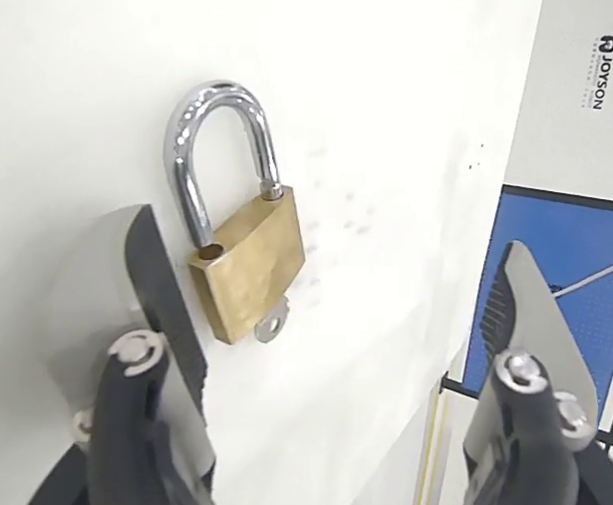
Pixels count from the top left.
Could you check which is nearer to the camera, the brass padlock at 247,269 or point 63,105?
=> Measured from the camera, the closer of the brass padlock at 247,269 and point 63,105 is point 63,105.
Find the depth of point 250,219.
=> Looking through the camera, point 250,219 is about 15.5 cm away.
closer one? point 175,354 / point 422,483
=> Looking at point 175,354 and point 422,483, what sits nearer the lens is point 175,354.
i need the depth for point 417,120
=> The scene depth at point 417,120 is 27.3 cm.
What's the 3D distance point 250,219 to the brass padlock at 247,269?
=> The estimated distance from the brass padlock at 247,269 to point 250,219 is 1.6 cm.
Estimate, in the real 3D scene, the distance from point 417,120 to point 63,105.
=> Measured in 3D, the distance from point 417,120 to point 63,105 is 20.9 cm.
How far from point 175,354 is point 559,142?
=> The 3D distance between point 559,142 and point 175,354 comes to 320.8 cm.
